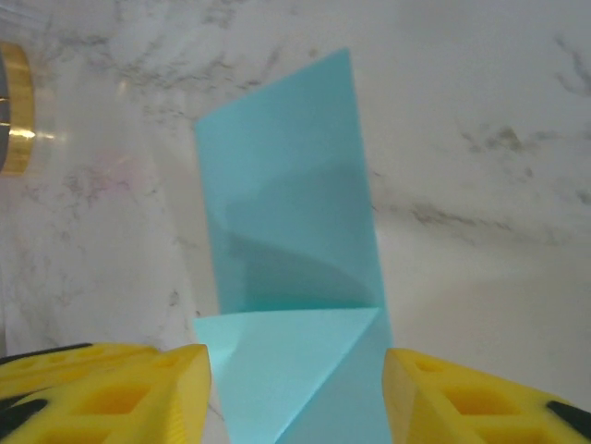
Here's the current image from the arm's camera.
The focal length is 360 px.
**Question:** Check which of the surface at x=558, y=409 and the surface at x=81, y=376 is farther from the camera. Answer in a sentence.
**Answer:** Of the surface at x=558, y=409 and the surface at x=81, y=376, the camera is farther from the surface at x=81, y=376.

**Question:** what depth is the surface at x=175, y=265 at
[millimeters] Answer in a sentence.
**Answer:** From the viewpoint of this photo, the surface at x=175, y=265 is 228 mm away.

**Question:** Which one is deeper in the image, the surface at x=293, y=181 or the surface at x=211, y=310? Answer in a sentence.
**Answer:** Between the surface at x=211, y=310 and the surface at x=293, y=181, the more distant from the lens is the surface at x=211, y=310.

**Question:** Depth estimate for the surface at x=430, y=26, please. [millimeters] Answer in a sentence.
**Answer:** The surface at x=430, y=26 lies at roughly 121 mm from the camera.

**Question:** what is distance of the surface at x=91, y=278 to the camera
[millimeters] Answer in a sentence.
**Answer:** From where the picture was taken, the surface at x=91, y=278 is about 314 mm away.

